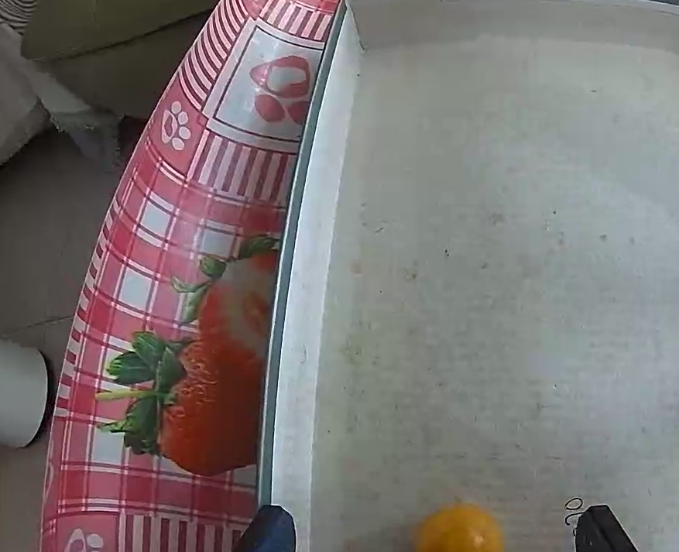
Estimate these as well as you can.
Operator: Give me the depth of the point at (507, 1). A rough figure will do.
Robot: about 18 cm
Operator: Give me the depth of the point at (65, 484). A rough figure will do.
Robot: about 12 cm
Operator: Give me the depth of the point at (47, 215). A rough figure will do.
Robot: about 121 cm
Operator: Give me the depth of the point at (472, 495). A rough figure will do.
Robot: about 12 cm
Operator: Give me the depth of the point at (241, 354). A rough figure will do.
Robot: about 17 cm
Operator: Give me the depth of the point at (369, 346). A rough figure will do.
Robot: about 15 cm
